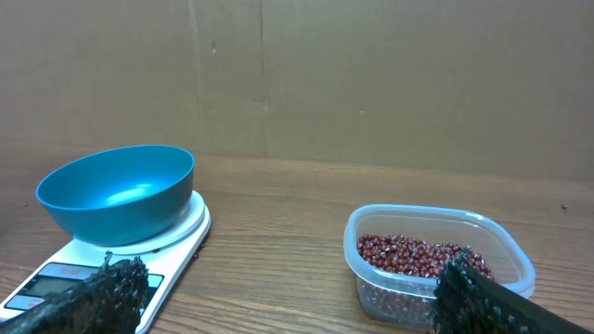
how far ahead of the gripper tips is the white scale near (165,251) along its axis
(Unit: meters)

0.201 m.

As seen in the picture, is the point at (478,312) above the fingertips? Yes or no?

No.

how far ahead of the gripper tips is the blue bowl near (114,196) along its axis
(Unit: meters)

0.285 m.

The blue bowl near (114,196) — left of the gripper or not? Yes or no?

Yes.

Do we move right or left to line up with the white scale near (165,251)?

Left.

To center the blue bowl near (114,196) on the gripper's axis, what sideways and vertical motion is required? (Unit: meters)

0.250 m to the left, then 0.139 m down.

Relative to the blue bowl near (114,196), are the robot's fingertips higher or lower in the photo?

Lower.

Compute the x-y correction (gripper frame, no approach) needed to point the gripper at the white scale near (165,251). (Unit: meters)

0.150 m to the left, then 0.163 m down.

